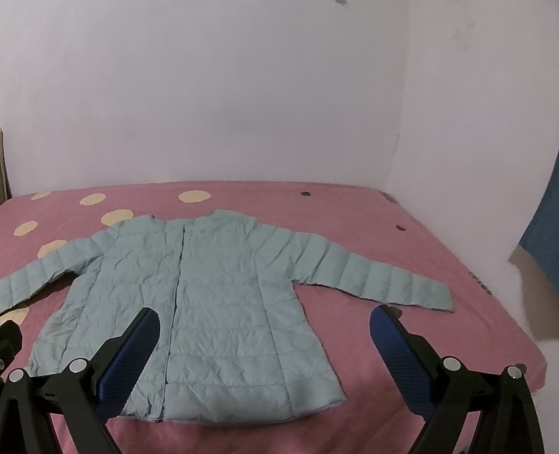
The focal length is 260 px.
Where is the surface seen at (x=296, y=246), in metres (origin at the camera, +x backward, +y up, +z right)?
(-0.631, -0.048, 0.042)

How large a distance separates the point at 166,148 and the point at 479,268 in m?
1.163

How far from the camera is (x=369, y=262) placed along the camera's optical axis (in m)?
0.612

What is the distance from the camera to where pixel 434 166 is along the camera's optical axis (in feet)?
2.713

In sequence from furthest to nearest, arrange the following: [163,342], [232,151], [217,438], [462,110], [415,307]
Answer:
[232,151], [462,110], [415,307], [163,342], [217,438]

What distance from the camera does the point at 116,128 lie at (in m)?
0.829

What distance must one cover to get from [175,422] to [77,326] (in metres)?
0.245

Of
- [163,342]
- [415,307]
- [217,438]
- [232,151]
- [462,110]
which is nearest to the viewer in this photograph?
[217,438]

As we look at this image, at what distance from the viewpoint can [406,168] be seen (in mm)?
994

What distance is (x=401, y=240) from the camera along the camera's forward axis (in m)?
0.736

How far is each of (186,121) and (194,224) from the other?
1.488 ft

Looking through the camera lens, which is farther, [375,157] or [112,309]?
[375,157]

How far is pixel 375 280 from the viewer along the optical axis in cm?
55.4

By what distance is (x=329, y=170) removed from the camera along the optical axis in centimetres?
105.1

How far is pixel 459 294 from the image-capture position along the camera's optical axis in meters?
0.524

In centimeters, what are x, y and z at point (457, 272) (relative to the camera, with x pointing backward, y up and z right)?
(-61.0, -12.3, 50.7)

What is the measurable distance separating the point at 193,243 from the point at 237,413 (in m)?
0.424

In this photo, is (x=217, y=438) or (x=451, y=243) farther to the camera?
(x=451, y=243)

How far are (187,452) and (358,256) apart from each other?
1.810 ft

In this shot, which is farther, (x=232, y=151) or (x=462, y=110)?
(x=232, y=151)

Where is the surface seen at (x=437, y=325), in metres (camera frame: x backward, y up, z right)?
(-0.438, -0.196, 0.327)

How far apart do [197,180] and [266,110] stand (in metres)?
0.384

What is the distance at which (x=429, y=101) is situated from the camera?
79.7cm
